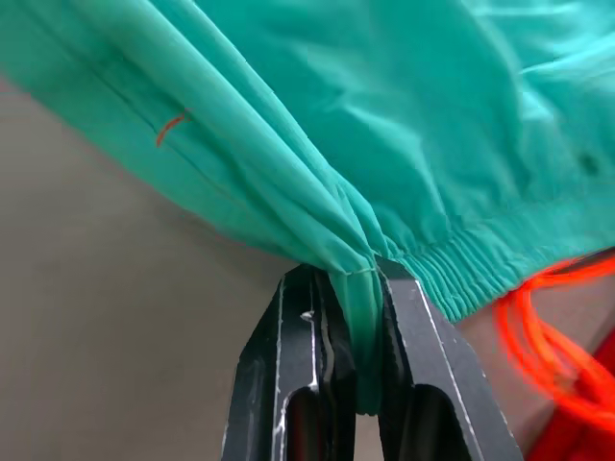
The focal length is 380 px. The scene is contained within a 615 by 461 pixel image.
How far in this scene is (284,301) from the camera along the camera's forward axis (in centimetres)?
7.0

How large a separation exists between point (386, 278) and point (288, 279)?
0.019 metres

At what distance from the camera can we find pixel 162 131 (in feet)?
0.259

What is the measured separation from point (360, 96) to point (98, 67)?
6.5 cm

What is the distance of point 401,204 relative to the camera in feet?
0.346

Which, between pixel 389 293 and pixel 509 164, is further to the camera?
pixel 509 164

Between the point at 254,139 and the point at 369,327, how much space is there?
4.2 cm

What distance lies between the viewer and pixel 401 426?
6.4 centimetres

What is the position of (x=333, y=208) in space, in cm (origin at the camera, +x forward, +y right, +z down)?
(7.4, 0.5, -0.4)

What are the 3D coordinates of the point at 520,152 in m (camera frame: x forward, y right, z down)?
(0.119, 0.067, -0.025)

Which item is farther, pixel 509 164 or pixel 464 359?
pixel 509 164

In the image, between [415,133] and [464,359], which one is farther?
[415,133]

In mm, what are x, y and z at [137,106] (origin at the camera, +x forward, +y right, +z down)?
(79, -36, -26)

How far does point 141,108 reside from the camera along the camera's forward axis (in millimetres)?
79

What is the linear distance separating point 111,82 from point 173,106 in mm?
15

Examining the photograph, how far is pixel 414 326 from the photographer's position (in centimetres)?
6.5

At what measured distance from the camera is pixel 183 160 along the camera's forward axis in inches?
3.16

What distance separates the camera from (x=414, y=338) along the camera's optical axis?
0.064 meters

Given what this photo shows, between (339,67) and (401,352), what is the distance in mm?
80

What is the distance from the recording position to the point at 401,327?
0.065 meters

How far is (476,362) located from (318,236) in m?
0.035
